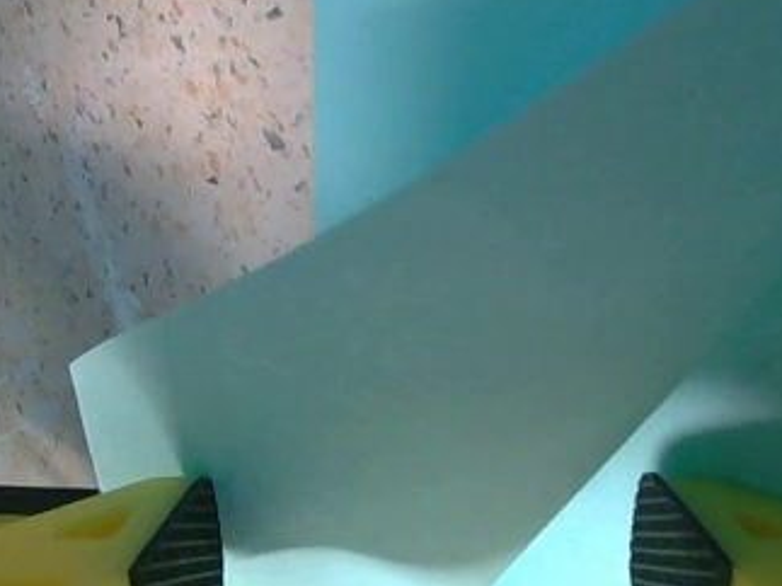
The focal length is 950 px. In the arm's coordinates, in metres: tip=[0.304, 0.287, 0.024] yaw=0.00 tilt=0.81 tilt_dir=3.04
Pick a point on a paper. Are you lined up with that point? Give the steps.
Paper: at (407, 391)
Spot straight below the gripper: (429, 524)
Gap right in the picture: about 0.000 m
Gap up in the picture: about 0.016 m
Picture right, in the arm's axes = (cos(yaw), sin(yaw)) = (cos(0.00), sin(0.00)) = (1.000, 0.000)
Picture up, in the arm's axes = (-sin(yaw), cos(yaw)) = (0.000, 1.000)
Move = gap right * picture right + gap up * picture up = 0.000 * (1.000, 0.000) + 0.016 * (0.000, 1.000) = (0.000, 0.016) m
New position = tip + move = (0.304, 0.287) + (0.000, 0.016) = (0.304, 0.303) m
Distance to move = sqrt(0.000^2 + 0.016^2) = 0.016 m
Lined up (within 0.02 m)? 0.016 < 0.02, so yes
